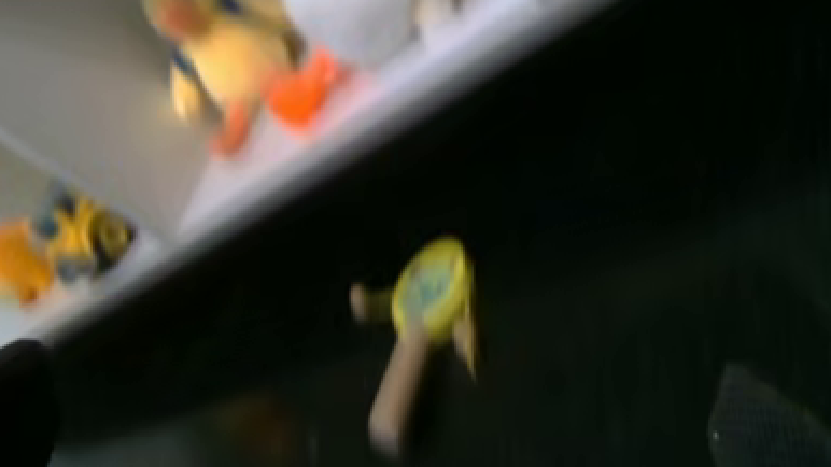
- Which direction and how far sideways to align the fingertips with the wooden handle at (395, 397)? A rough figure will do. Answer in a sentence.
- Relative to the jaws, the side-to-side position of the wooden handle at (395, 397) is 3mm to the left.
- Along the approach axis only, how far from the fingertips to the wooden handle at (395, 397)? A rough figure will do. Answer in a sentence.
- In the pointing direction, the distance still to close between the jaws and the wooden handle at (395, 397) is 155mm.
- wrist cam says up or down from the gripper axis for the wooden handle at (395, 397)? Answer in a sentence.
- In my own camera frame, to point at the wooden handle at (395, 397) I have to go down.
